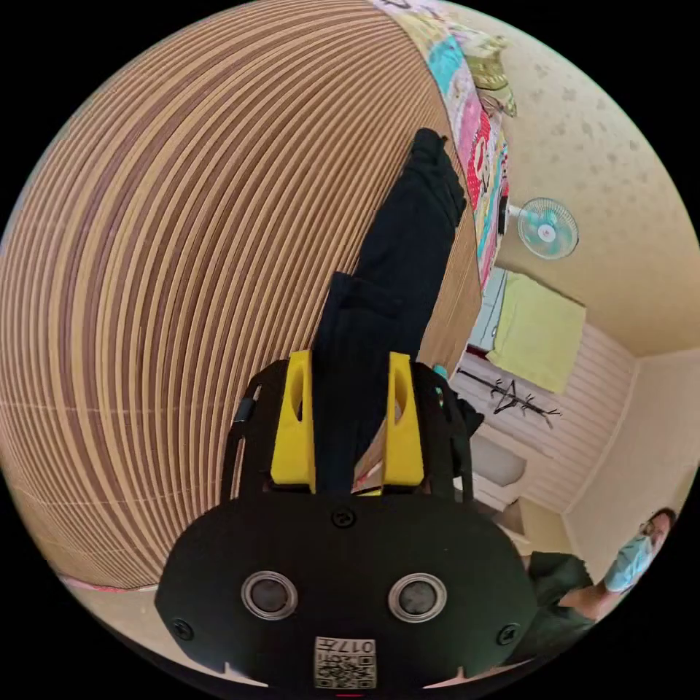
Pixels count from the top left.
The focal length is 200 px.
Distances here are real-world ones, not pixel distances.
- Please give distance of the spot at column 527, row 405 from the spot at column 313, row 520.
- approx. 228.5 centimeters
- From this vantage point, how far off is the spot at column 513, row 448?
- approx. 160.7 centimeters
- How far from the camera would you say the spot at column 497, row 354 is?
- approx. 154.0 centimeters
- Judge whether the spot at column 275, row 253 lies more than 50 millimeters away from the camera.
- yes
